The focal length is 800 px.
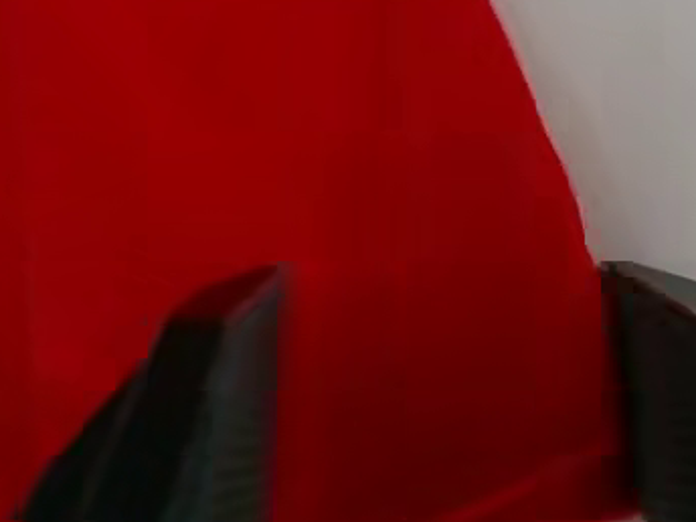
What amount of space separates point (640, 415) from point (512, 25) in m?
0.057

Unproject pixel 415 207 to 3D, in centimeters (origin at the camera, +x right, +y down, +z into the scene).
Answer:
(0.8, -0.7, 9.8)

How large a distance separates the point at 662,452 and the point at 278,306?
0.045 meters

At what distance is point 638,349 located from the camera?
3.19 inches

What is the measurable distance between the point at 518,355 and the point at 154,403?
0.134 ft

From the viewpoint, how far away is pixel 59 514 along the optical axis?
64mm

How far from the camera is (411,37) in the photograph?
0.337 ft

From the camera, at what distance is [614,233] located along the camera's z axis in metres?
0.100

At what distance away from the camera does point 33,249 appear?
11.4 centimetres

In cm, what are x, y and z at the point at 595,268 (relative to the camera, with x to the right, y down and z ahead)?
(2.9, 0.1, 9.1)

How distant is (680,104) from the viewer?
0.101 m

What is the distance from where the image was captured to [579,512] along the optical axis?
0.277 feet

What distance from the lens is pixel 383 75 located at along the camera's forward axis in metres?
0.103

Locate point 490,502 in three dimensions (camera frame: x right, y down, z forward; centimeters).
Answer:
(1.6, 2.6, 8.6)

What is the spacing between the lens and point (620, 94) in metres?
0.104
